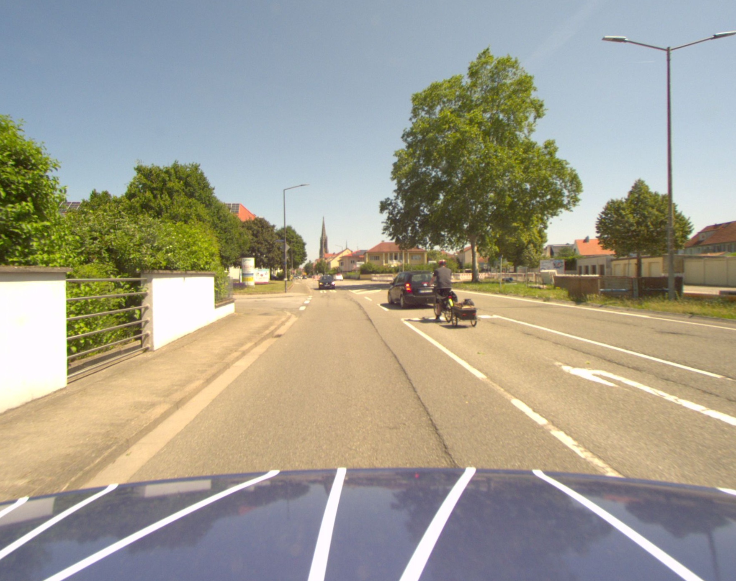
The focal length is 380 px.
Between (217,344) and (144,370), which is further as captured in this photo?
(217,344)

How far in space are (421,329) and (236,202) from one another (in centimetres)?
7217

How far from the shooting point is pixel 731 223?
2889 inches

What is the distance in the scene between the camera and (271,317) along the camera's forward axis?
14567 millimetres

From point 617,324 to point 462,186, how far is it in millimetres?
24040

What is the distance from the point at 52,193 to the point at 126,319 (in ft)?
9.31

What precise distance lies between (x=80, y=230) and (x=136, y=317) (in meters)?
2.27

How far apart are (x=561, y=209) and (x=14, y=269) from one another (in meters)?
36.5

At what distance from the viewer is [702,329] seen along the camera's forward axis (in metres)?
10.2

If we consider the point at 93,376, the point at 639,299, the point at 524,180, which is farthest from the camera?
the point at 524,180

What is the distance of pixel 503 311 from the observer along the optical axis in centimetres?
1512

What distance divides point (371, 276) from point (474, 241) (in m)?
38.0

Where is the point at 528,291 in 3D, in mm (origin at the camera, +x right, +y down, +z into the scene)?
(9470, 30, 23518)

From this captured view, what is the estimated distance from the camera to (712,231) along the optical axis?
246ft

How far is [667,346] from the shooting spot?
8114 mm

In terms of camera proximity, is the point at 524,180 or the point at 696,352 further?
the point at 524,180

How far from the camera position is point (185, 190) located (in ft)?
115

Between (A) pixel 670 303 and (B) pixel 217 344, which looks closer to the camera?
(B) pixel 217 344

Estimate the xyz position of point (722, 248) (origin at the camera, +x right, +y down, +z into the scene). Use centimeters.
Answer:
(6103, -742, 7034)

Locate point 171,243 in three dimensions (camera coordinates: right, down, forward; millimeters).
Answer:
(-4471, -1074, 8312)

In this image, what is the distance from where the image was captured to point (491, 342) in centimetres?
892

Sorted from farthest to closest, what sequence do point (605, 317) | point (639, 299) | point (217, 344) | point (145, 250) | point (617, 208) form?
point (617, 208) > point (639, 299) > point (605, 317) > point (217, 344) > point (145, 250)

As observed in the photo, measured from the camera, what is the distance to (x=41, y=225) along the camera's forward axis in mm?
4658
